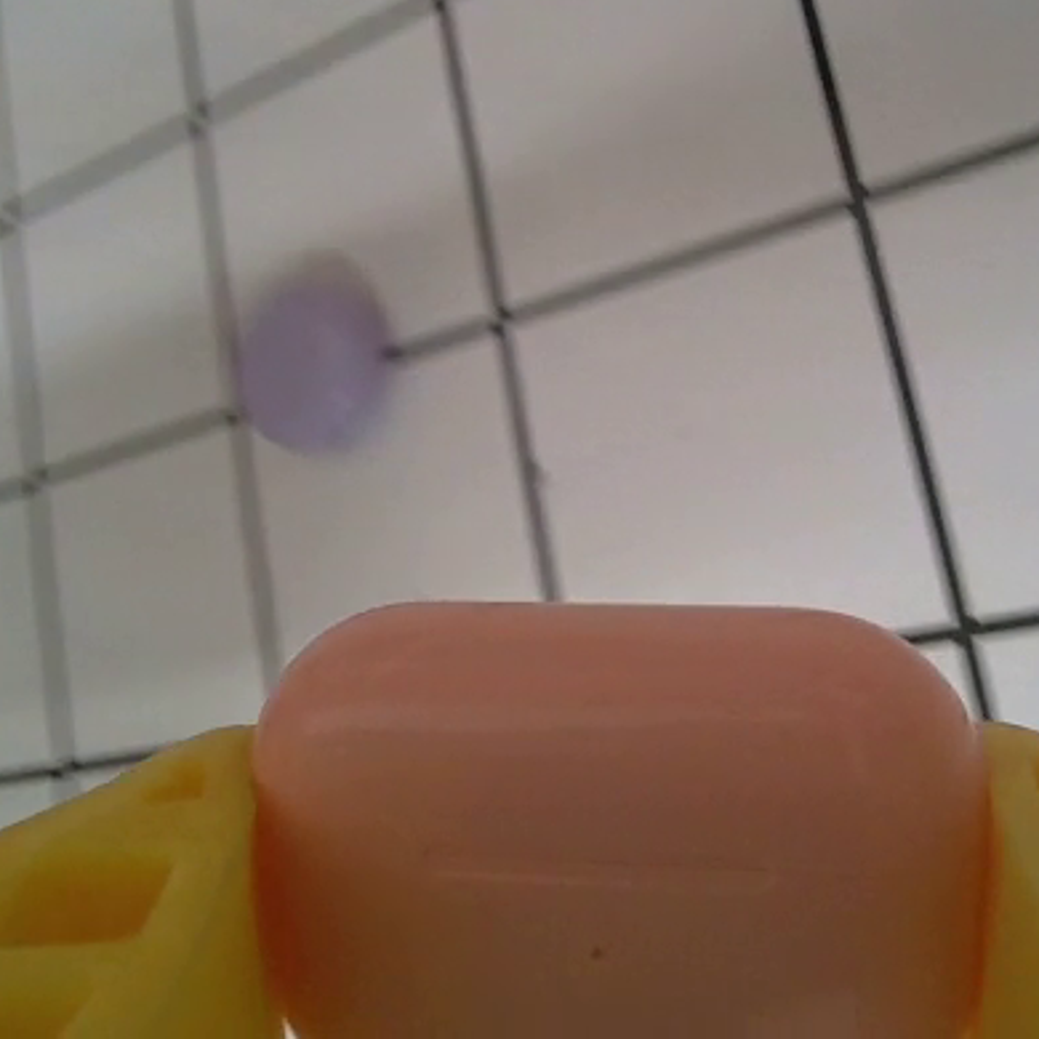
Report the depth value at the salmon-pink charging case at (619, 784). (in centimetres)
7.7cm

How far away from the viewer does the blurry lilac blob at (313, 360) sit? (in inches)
11.4in

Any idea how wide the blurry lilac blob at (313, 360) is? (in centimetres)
4.5cm

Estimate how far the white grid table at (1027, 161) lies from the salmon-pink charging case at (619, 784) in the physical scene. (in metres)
0.195m

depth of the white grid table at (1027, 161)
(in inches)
9.0in

